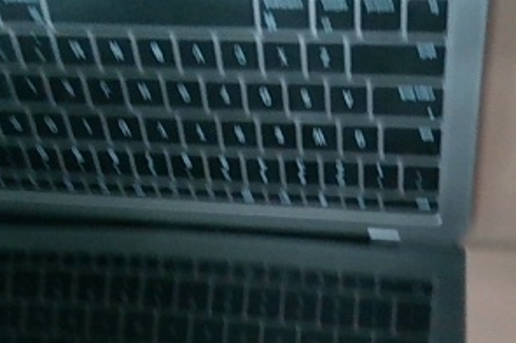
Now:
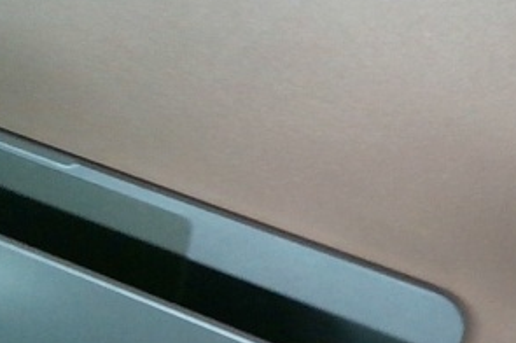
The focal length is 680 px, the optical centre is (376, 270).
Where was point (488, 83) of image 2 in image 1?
out of view
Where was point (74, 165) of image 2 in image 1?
out of view
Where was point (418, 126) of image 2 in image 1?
out of view
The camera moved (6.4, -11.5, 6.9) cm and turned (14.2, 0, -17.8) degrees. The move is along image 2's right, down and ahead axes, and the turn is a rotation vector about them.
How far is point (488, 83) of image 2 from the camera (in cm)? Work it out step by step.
Same point in image 1: out of view, so can't triangulate
Estimated depth ≈ 17.5 cm
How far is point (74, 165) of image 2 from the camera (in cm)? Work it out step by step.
Same point in image 1: out of view, so can't triangulate
Estimated depth ≈ 20.6 cm
